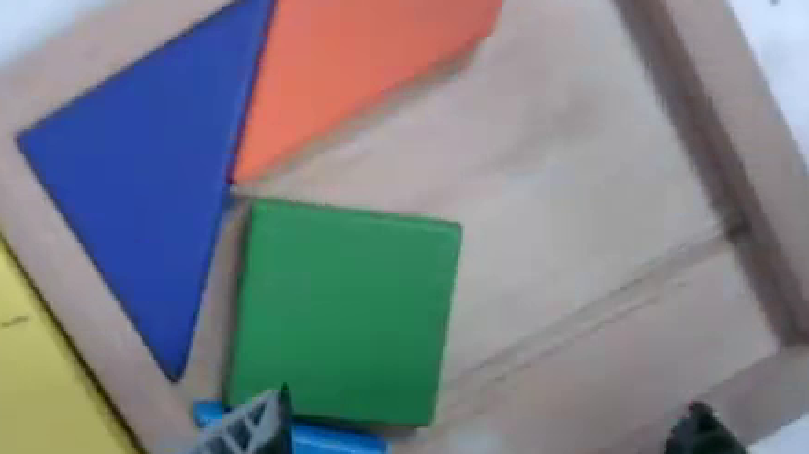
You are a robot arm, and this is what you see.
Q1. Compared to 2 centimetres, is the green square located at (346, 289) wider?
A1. yes

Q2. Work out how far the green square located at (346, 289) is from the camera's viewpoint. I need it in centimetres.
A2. 14.3 centimetres

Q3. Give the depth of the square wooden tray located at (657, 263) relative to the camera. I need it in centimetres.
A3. 15.2 centimetres

